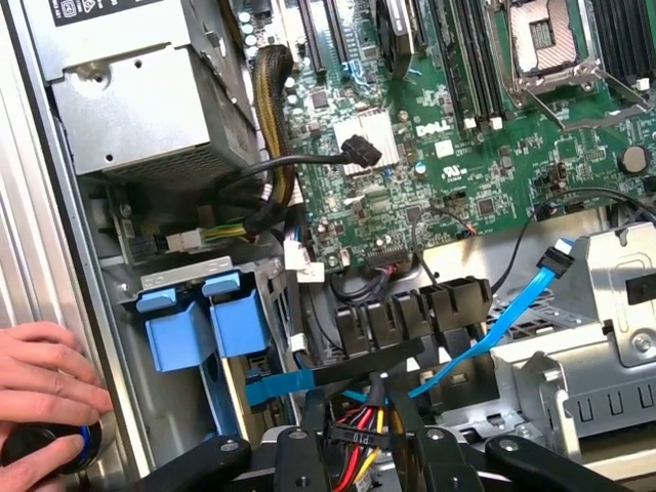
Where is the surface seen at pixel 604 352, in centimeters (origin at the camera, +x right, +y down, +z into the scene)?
(17.4, 6.4, 25.1)

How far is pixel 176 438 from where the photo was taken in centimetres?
22.2

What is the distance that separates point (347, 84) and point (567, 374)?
26.0 cm

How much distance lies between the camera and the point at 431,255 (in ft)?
1.122

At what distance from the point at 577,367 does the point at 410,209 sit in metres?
0.159

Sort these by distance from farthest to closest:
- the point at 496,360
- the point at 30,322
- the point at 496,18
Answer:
the point at 30,322 > the point at 496,18 > the point at 496,360

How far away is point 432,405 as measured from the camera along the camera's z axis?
0.242m

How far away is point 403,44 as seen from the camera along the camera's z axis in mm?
254

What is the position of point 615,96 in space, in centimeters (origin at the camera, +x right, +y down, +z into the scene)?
(23.3, -12.5, 32.3)

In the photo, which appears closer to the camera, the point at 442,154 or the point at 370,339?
the point at 370,339

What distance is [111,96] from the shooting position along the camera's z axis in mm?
178

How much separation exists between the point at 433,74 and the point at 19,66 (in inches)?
10.68

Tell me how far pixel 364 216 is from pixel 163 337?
18.7 cm

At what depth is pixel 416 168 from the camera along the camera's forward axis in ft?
1.042

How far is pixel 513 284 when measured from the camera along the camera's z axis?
0.342m

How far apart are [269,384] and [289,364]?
0.036m

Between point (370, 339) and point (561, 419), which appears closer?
point (561, 419)

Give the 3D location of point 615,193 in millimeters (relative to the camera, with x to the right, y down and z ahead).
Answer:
(222, -44, 308)

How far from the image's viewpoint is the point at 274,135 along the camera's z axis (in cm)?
24.7

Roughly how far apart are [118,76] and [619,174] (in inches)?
14.34

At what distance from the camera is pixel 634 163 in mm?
320

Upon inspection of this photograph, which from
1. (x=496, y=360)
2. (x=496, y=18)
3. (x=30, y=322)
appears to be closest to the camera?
(x=496, y=360)

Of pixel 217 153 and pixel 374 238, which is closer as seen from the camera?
pixel 217 153
